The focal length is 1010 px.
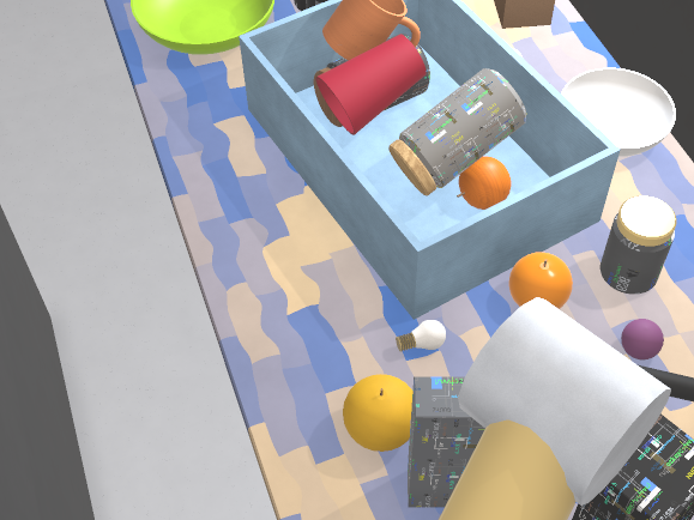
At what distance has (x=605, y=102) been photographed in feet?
4.181

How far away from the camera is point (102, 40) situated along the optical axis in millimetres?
2643

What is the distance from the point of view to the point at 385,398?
95.4 centimetres

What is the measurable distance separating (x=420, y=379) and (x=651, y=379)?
0.942 ft

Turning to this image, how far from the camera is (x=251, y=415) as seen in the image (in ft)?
3.357

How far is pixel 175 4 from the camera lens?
140.3cm

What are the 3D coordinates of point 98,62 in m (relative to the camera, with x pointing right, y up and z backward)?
(-0.632, 0.503, -2.590)

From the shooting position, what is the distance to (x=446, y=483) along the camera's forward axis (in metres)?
0.916

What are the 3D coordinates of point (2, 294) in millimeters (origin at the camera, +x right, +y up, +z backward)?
(-518, -52, -1534)

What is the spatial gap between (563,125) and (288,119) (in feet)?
1.030

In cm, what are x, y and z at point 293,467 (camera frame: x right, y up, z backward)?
(-5.3, -20.3, -98.7)

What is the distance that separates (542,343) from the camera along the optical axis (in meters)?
0.583

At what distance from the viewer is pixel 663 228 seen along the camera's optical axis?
1.032 m

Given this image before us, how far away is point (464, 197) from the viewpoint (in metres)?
1.161
